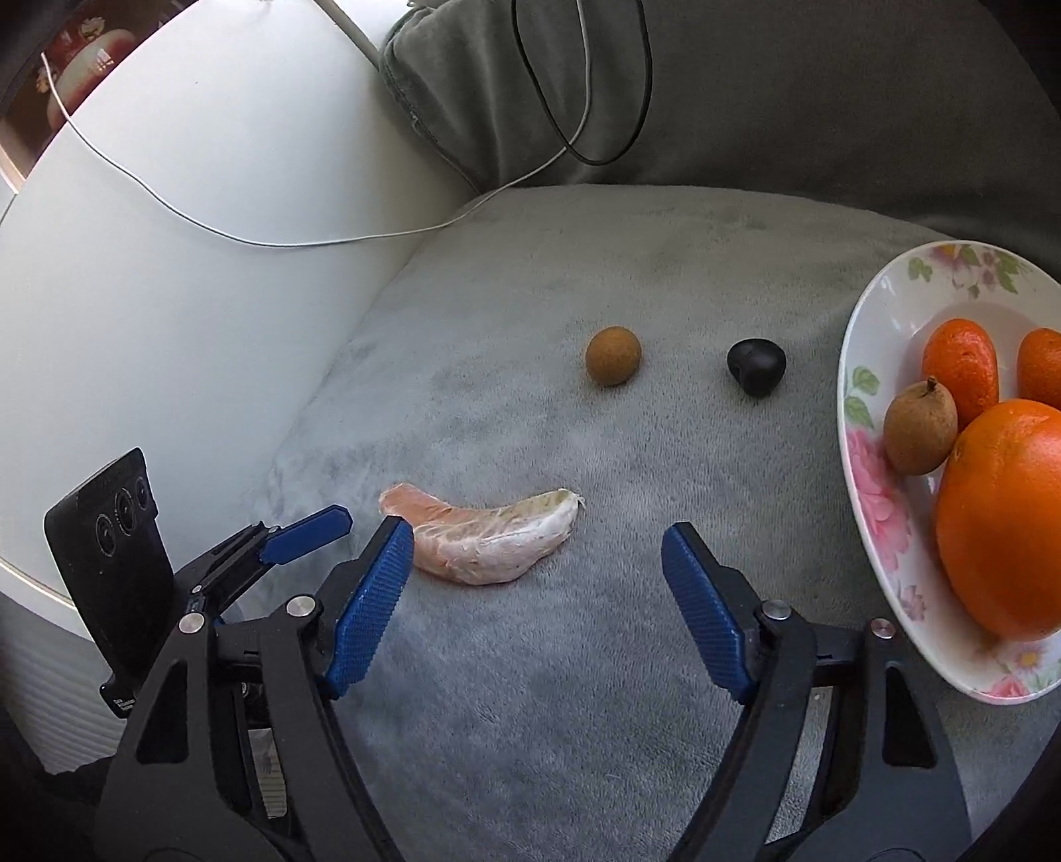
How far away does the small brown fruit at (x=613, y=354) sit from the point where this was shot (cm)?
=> About 17.7 cm.
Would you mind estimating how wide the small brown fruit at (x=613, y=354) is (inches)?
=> 1.1 in
